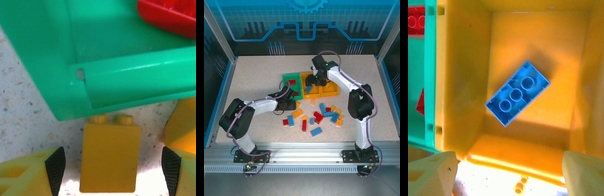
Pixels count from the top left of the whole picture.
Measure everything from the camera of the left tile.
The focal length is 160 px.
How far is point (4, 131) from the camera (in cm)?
9.3
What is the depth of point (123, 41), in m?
0.10
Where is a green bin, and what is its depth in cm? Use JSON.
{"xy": [103, 90], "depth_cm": 6.0}
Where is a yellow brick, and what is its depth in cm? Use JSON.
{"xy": [110, 157], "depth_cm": 8.6}
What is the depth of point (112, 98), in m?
0.07
